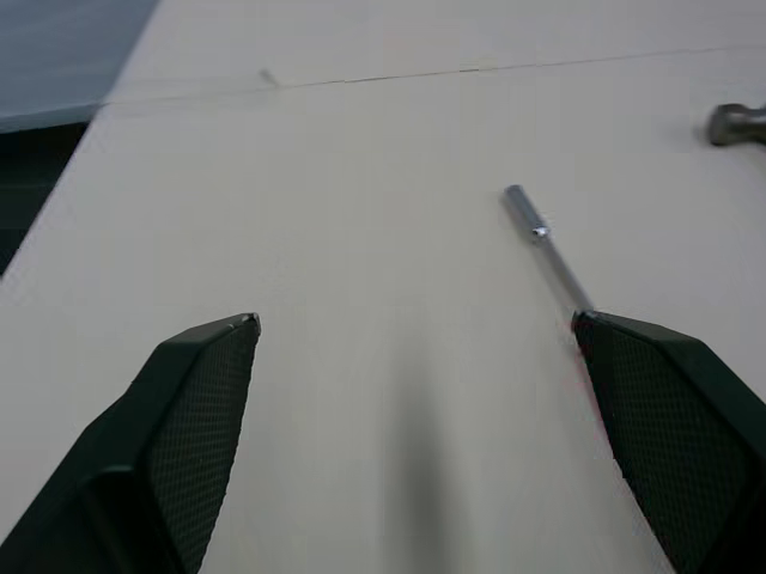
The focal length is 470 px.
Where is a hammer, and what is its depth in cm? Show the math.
Pixel: (735, 124)
Endpoints: (736, 103), (736, 142)
Span in pixels = 142 - 103 = 39 px
Actual span ≈ 2.1 cm
Depth = focal length × actual span / span in pixels = 470 × 2.1 / 39 = 25.3 cm
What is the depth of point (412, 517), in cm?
15.9
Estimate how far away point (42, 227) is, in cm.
27.8
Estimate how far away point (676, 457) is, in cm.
6.8
